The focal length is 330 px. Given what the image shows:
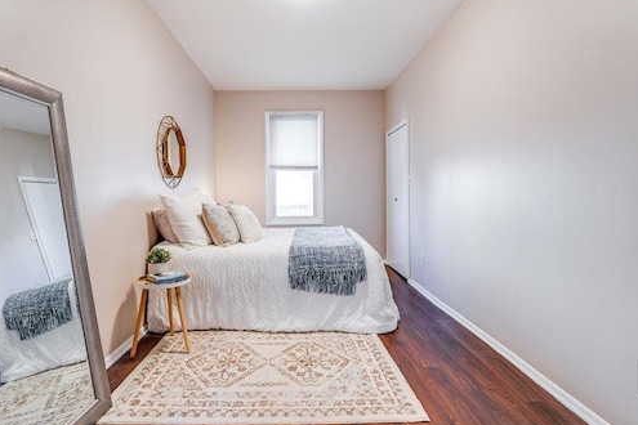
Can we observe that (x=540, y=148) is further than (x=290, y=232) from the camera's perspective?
No

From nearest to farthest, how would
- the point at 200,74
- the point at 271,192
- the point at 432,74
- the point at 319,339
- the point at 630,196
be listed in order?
the point at 630,196 → the point at 319,339 → the point at 432,74 → the point at 200,74 → the point at 271,192

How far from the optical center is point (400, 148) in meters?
4.26

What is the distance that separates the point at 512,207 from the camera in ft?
6.97

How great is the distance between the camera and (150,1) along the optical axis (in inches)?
98.6

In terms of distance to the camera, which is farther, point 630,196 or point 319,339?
point 319,339

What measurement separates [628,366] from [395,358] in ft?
3.63

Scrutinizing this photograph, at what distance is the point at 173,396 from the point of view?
1.73 metres

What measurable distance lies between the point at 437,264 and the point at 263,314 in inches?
66.9

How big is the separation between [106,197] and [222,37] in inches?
78.6

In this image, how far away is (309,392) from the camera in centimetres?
178

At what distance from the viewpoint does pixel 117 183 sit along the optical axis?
2.14 meters

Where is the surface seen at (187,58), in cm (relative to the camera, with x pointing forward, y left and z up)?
(351, 144, 168)

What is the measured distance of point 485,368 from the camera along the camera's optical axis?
6.74ft

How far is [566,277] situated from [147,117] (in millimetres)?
2914

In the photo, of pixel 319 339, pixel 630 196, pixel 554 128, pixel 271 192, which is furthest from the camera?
pixel 271 192

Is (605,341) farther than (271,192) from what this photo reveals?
No

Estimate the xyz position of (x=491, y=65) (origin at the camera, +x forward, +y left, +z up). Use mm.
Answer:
(2285, -1164, 1006)

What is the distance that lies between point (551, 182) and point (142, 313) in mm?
2527

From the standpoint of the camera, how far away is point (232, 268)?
2.49 meters

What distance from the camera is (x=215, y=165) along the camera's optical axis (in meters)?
4.76

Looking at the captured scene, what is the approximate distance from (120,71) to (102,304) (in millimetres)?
1500

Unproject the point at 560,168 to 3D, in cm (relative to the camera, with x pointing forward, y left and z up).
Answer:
(175, -122, 23)
